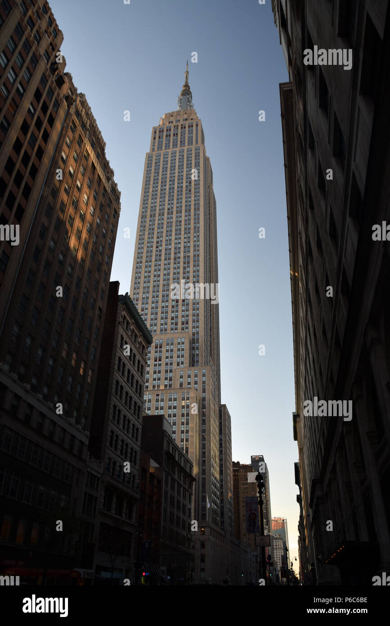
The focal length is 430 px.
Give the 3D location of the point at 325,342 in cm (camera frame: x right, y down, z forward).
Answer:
(895, 205, 2922)

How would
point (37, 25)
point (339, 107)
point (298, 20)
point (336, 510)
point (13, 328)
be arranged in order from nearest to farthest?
point (339, 107), point (298, 20), point (336, 510), point (13, 328), point (37, 25)

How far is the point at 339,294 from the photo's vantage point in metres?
21.2

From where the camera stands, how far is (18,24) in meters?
45.7

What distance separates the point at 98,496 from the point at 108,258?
35.0 m

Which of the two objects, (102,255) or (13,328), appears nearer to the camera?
(13,328)

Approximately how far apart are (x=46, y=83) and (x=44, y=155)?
9897 millimetres

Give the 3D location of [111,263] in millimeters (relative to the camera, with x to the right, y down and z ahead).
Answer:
(-13466, -7907, 68500)

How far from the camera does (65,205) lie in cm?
5366

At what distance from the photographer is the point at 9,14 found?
4381 cm

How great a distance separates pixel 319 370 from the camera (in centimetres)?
3478

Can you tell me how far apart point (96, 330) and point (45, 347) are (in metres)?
13.6

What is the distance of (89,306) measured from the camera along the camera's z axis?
2269 inches

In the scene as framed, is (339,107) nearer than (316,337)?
Yes

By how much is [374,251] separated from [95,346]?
48075mm

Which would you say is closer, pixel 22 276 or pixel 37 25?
pixel 22 276

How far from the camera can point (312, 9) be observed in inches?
776

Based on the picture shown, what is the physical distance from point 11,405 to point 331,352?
28244 millimetres

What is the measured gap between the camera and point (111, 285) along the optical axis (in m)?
68.2

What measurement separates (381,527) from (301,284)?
32479 millimetres

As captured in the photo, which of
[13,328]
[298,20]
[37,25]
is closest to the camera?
[298,20]

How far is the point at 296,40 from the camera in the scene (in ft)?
87.6

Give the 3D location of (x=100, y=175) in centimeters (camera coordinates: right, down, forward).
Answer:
(-1488, -2160, 6706)
